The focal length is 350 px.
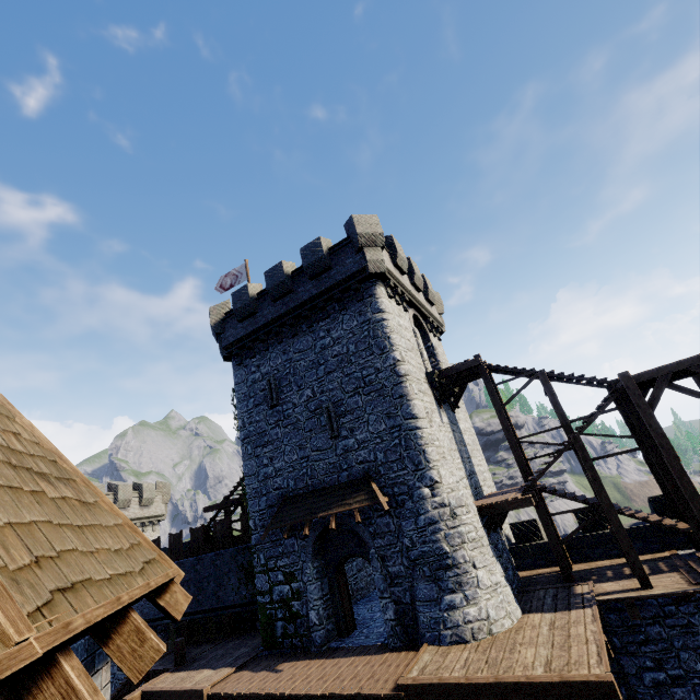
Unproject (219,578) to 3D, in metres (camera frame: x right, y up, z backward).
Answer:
(-7.15, -12.47, -19.14)

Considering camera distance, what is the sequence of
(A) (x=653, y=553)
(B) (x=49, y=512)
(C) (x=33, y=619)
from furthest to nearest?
(A) (x=653, y=553)
(B) (x=49, y=512)
(C) (x=33, y=619)

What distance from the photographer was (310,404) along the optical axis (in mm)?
16609

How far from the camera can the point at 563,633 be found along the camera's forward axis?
980 centimetres

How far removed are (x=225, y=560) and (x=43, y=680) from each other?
67.0 ft

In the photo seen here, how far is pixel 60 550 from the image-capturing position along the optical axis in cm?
265

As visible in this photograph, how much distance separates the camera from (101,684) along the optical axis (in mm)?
3533

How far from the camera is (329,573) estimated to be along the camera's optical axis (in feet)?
49.1

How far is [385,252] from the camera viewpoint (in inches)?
707

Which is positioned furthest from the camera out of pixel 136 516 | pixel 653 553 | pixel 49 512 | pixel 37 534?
pixel 136 516

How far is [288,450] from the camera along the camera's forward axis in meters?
16.6

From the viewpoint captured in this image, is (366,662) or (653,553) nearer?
(366,662)

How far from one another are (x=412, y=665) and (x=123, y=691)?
16.6 m

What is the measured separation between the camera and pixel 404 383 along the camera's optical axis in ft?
47.5

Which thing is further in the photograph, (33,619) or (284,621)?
(284,621)

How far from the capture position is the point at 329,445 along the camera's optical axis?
50.9 ft

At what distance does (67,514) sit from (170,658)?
2037cm

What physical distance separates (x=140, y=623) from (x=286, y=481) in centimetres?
1361

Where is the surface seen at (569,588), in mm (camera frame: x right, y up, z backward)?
(8062, -8786, -12867)

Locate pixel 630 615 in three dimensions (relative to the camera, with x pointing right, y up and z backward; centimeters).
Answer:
(879, -831, -1097)

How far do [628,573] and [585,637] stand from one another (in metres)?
5.56

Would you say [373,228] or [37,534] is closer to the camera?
[37,534]

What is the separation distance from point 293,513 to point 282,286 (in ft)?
35.7
